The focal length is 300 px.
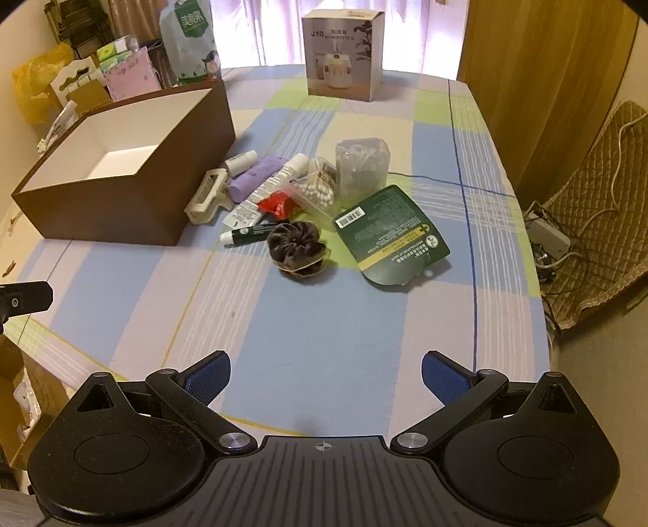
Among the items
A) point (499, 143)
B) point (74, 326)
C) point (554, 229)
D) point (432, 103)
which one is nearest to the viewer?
point (74, 326)

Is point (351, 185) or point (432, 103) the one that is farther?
point (432, 103)

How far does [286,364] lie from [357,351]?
2.58 inches

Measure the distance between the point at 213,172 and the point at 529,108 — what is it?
0.830m

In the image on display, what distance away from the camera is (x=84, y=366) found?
0.857ft

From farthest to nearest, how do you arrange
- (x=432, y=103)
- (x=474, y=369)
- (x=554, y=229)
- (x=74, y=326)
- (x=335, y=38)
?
1. (x=554, y=229)
2. (x=432, y=103)
3. (x=335, y=38)
4. (x=74, y=326)
5. (x=474, y=369)

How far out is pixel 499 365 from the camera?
0.830 feet

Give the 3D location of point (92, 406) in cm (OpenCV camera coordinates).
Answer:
(-6.8, 3.7, 6.4)

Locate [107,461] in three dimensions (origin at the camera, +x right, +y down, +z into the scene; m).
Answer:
(-0.043, 0.036, 0.041)

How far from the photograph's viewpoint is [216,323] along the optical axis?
291 mm

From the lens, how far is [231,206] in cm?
37.9

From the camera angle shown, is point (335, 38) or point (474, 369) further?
point (335, 38)

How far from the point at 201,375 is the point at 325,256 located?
234 millimetres

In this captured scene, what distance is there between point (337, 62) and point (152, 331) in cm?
54.6

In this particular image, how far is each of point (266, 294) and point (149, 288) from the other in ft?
0.484

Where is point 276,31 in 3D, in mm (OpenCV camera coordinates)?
(-248, -1326, 1191)

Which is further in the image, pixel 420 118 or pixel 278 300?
pixel 420 118

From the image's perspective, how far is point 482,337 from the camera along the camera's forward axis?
10.63 inches

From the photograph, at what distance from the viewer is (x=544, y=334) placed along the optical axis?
26.4 cm

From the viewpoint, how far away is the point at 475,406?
0.068 meters

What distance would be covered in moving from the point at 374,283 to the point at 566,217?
796 mm

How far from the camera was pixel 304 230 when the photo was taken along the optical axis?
309 mm

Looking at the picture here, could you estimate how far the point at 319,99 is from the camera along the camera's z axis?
53.8cm
